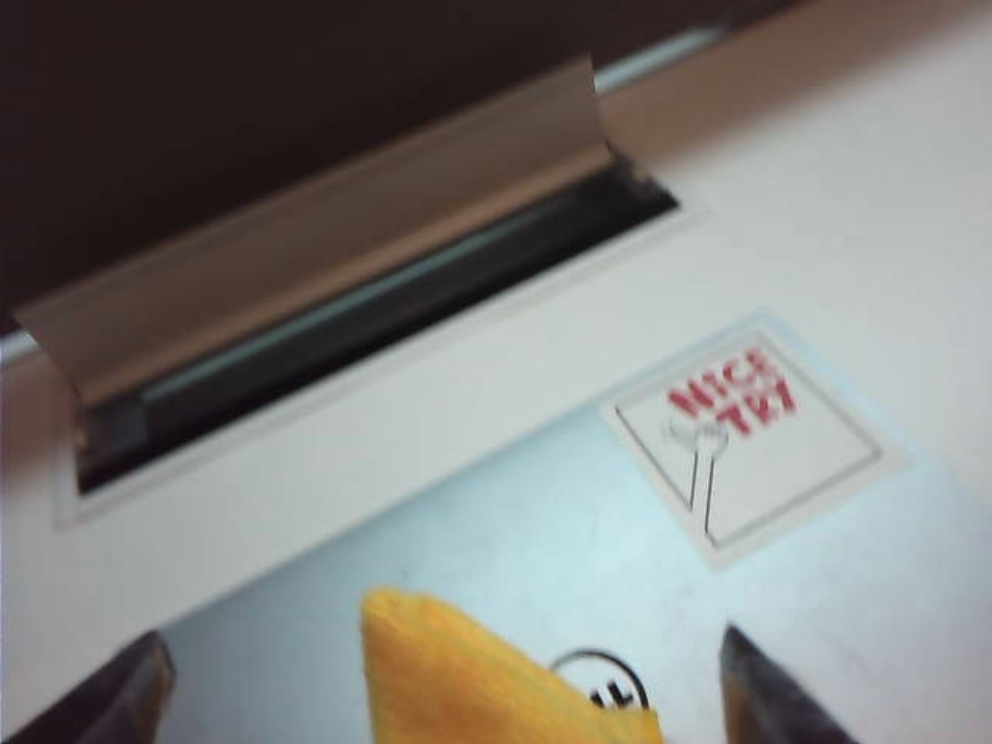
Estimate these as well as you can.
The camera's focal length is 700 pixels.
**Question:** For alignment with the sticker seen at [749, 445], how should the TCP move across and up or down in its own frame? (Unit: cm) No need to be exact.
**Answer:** right: 11 centimeters, down: 9 centimeters

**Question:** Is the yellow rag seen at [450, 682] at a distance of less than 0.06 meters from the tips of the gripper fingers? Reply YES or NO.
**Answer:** NO

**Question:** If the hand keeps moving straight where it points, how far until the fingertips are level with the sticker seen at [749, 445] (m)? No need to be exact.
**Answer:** 0.17 meters

